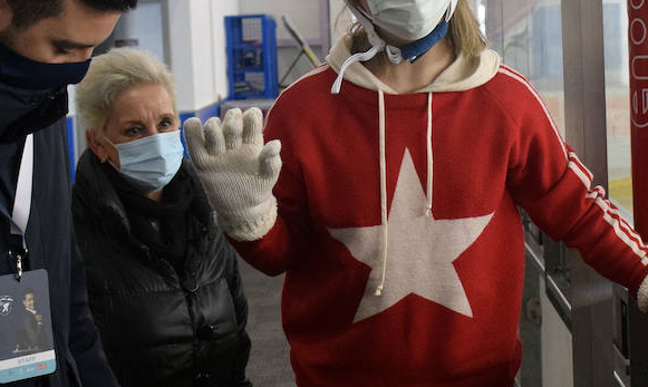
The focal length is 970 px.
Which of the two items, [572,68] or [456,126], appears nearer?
[456,126]

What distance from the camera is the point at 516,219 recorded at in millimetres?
1747

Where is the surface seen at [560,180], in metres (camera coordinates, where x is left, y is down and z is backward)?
(-0.43, -0.02, -1.73)

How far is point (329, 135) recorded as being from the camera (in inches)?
67.0

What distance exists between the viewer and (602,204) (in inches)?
68.3

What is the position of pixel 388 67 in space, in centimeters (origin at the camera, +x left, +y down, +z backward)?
(-12, -23, -176)

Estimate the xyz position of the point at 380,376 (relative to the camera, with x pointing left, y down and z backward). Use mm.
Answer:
(-100, 314, -1685)

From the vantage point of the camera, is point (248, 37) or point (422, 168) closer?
point (422, 168)

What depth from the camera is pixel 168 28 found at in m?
9.63

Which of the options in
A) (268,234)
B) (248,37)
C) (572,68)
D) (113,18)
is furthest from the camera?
(248,37)

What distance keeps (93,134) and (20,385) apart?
3.18 ft

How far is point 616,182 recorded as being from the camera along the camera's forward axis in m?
2.21

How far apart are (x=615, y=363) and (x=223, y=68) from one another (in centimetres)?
977

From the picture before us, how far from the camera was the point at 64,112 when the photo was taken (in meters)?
1.43

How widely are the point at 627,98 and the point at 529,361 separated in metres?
1.87

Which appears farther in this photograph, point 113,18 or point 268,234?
point 268,234

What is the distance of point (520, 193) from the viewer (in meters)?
1.75

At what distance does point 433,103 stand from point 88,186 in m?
0.86

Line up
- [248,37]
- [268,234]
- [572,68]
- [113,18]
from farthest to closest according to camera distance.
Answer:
1. [248,37]
2. [572,68]
3. [268,234]
4. [113,18]

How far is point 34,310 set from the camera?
135 cm

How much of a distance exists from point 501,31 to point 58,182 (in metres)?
3.01

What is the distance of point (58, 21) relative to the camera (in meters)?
1.31

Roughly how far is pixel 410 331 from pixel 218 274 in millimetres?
689
